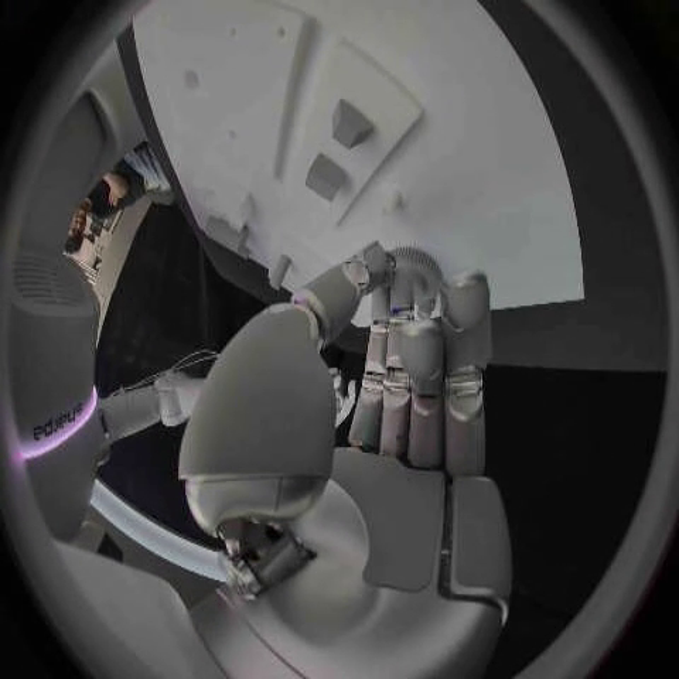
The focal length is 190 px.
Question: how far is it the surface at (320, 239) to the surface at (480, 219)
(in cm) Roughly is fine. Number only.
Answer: 16

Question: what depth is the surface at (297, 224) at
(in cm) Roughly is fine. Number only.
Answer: 19

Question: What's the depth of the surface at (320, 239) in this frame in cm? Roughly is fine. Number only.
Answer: 20

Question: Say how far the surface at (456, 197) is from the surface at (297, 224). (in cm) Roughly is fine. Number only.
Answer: 16

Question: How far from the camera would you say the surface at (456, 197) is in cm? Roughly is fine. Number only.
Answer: 10

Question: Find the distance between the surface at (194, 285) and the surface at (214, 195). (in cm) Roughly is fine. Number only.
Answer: 136

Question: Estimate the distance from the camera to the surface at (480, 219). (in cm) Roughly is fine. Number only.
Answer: 10

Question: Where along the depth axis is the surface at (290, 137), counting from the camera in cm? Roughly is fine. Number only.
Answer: 11

